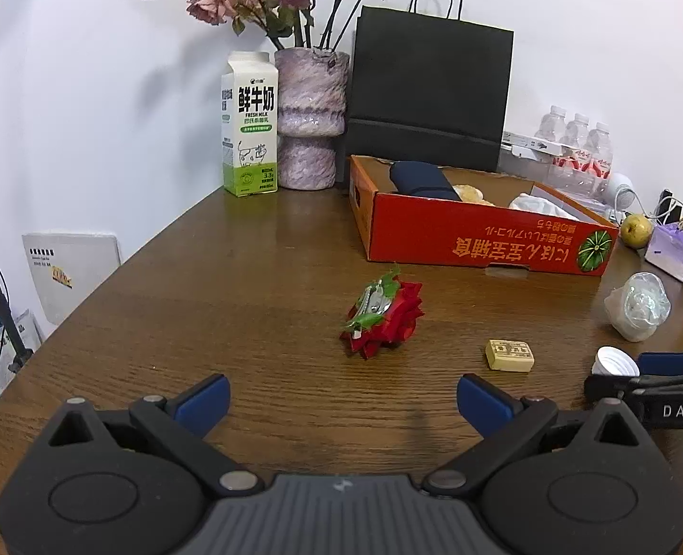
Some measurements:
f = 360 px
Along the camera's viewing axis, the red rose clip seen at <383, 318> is 21.4 cm out.
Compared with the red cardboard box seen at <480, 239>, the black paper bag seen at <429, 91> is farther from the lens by 15.6 cm.
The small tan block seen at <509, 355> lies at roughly 21.8 cm from the camera.
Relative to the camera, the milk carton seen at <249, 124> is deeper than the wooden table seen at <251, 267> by 16.3 cm.
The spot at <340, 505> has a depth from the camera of 5.1 cm.
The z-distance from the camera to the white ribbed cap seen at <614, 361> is 20.5 cm.
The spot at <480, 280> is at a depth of 34.0 cm.
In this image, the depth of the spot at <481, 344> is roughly 24.9 cm.
